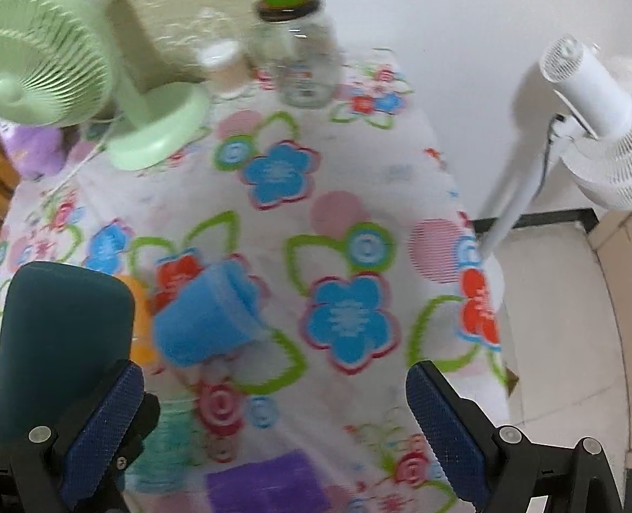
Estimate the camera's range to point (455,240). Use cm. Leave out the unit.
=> 29.2
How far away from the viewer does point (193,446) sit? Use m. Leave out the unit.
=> 0.240
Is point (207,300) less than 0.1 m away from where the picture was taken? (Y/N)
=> N
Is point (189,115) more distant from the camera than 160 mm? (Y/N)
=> Y
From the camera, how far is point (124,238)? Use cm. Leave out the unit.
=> 34.6
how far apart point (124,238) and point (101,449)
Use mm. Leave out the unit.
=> 336
